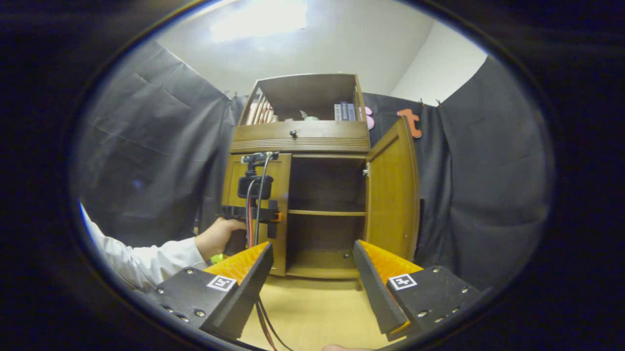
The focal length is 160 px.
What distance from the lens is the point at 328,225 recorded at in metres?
0.83

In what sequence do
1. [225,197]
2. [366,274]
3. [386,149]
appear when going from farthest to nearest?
[225,197]
[386,149]
[366,274]

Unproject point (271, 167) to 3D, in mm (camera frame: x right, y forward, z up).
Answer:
(-155, 560, 48)

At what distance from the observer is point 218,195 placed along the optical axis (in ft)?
2.88

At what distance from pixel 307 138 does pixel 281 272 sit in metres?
0.58

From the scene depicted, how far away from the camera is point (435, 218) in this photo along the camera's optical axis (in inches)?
30.00

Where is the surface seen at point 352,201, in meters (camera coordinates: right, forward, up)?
(0.213, 0.824, -0.138)

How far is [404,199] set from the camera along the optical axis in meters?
0.26

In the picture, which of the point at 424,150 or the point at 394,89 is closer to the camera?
the point at 424,150

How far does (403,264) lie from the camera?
0.09 meters

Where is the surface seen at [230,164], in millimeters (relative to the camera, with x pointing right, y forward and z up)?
(-345, 583, 70)

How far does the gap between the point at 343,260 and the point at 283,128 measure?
0.73m

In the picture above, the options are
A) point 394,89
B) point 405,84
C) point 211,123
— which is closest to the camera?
point 211,123

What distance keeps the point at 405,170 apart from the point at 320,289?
59.8 cm

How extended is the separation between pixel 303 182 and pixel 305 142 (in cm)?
33.8

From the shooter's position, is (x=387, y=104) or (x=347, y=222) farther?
(x=387, y=104)

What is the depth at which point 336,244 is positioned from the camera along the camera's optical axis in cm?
80.6

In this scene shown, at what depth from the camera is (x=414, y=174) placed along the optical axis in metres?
0.22

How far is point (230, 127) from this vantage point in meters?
0.98

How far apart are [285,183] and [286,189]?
0.078 feet

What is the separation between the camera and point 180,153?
672 mm

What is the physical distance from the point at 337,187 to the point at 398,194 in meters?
0.56
